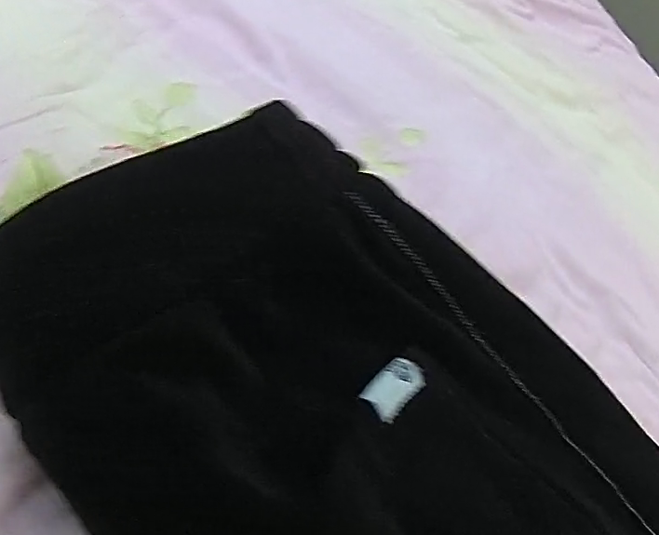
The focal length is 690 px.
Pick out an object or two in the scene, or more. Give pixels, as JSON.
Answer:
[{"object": "black pants", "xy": [274, 374]}]

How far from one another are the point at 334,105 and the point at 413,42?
17.8 cm

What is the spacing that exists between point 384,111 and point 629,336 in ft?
0.774

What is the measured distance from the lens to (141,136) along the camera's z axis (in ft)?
1.057

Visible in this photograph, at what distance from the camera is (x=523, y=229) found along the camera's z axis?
1.533 ft

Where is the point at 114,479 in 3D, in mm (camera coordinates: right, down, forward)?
(-60, 58, 177)

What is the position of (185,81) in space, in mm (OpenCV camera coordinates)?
(-78, -107, 369)

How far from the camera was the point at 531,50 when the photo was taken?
0.725 metres

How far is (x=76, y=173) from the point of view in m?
0.285

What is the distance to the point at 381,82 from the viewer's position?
0.488 metres

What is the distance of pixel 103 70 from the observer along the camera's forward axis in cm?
33.9

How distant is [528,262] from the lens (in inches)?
17.41

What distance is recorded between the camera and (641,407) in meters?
0.416

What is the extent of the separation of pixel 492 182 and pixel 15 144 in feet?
1.072

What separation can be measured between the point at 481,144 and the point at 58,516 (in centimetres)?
41.9
